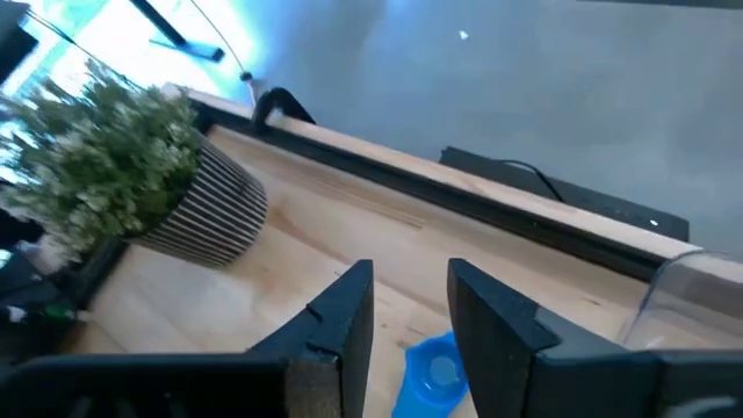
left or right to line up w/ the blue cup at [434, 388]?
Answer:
Right
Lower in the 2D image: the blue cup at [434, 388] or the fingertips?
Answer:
The blue cup at [434, 388]
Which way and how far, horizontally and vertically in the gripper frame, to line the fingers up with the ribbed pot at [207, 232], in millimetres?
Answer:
Left: 189mm; down: 103mm
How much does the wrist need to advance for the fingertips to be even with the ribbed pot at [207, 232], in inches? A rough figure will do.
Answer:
10in
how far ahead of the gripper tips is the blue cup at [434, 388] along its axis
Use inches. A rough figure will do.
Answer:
6in
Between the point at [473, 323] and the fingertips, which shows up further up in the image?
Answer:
The fingertips
